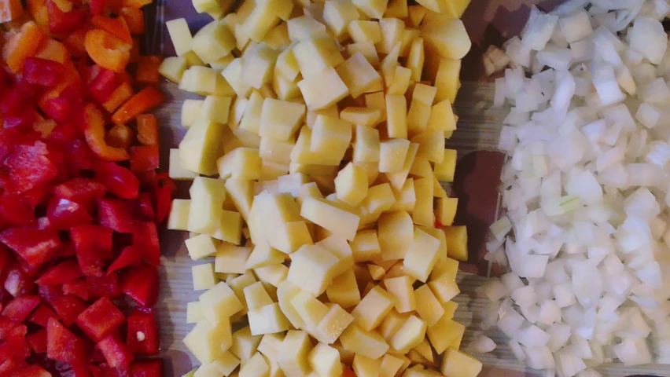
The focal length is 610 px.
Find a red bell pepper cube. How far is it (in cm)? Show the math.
Position in the image: (101, 319)
Endpoints: (79, 327), (119, 310)
Span in the image = √((119 - 79)² + (327 - 310)²) = 43 px
True span ≈ 1.4 cm
Depth = focal length · true span / span in the image = 610 · 1.4 / 43 = 19.9 cm
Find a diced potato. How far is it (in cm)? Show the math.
Position in the image: (363, 342)
Endpoints: (341, 334), (387, 350)
Span in the image = √((387 - 341)² + (350 - 334)²) = 49 px
True span ≈ 1.4 cm
Depth = focal length · true span / span in the image = 610 · 1.4 / 49 = 17.4 cm
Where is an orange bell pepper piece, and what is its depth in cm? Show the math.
Position in the image: (99, 137)
Endpoints: (84, 107), (115, 160)
Span in the image = √((115 - 84)² + (160 - 107)²) = 61 px
True span ≈ 2.0 cm
Depth = focal length · true span / span in the image = 610 · 2.0 / 61 = 20.0 cm
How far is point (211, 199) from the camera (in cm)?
19.0
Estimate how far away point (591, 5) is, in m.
0.20
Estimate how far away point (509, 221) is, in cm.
20.5
